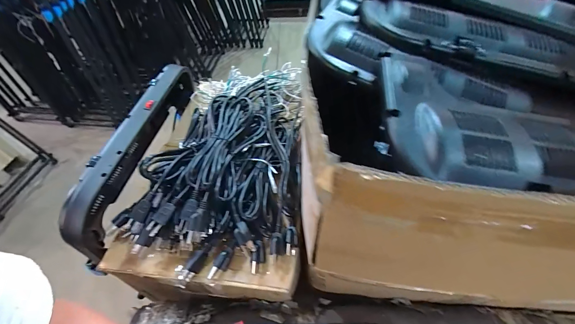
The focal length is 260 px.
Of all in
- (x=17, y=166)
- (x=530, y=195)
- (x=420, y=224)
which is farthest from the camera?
(x=17, y=166)

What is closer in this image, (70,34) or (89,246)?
(89,246)

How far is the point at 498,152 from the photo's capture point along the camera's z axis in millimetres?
227

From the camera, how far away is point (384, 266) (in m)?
0.358

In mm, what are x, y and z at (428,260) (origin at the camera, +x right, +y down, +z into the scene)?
(182, 128, 334)

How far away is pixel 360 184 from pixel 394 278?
0.801 feet

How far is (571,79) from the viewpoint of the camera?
0.292 m

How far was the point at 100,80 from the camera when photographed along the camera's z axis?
6.815ft

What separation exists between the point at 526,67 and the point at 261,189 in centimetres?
42.2

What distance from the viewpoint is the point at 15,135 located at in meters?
1.752

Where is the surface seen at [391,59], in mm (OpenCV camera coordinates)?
(113, -110, 280)

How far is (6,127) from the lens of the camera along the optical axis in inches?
67.58

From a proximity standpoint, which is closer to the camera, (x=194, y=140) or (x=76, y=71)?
(x=194, y=140)

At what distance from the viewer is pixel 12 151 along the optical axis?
1.747 meters

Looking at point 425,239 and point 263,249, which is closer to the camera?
point 425,239

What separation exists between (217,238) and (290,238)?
13.0 cm

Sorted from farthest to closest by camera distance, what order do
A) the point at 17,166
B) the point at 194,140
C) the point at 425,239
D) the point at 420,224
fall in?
the point at 17,166 → the point at 194,140 → the point at 425,239 → the point at 420,224

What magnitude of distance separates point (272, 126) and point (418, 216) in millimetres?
408

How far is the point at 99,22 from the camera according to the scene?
6.248 feet

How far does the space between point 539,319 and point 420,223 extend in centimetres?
41.0

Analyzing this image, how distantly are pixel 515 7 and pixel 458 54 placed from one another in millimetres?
136

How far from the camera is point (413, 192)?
0.203 metres

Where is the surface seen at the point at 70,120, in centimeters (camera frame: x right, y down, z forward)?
(-176.6, -33.7, 210.6)
